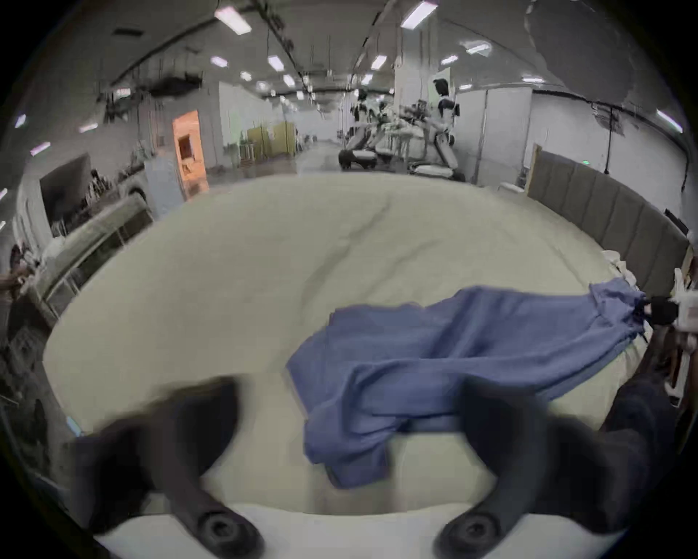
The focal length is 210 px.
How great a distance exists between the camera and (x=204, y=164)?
5010 millimetres

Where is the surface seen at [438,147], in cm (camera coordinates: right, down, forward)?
(113.2, -168.4, 211.8)

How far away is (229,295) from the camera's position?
25.4 centimetres

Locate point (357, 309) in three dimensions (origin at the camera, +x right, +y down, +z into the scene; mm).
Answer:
(9, 34, 233)

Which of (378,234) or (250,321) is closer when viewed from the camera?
(250,321)

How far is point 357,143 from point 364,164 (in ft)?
1.44

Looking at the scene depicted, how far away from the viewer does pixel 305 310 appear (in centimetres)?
23.3

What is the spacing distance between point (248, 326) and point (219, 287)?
100mm

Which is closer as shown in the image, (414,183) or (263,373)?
(263,373)

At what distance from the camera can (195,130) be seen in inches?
168.10

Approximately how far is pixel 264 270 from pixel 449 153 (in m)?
2.79

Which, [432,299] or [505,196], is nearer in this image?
[432,299]

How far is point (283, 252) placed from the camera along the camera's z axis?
33.4 cm

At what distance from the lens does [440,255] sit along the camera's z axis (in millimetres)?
326

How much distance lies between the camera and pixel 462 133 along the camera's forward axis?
9.213ft

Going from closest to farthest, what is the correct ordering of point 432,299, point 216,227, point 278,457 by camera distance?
point 278,457 < point 432,299 < point 216,227

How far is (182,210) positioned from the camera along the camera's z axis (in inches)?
25.58

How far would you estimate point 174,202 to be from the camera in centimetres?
182.0

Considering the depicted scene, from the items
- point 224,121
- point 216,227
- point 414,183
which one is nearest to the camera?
point 216,227

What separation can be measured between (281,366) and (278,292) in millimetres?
105

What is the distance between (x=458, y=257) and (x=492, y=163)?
10.885 feet

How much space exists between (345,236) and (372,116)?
3.80 m

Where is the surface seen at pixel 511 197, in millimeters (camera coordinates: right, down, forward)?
(898, -459, 856)
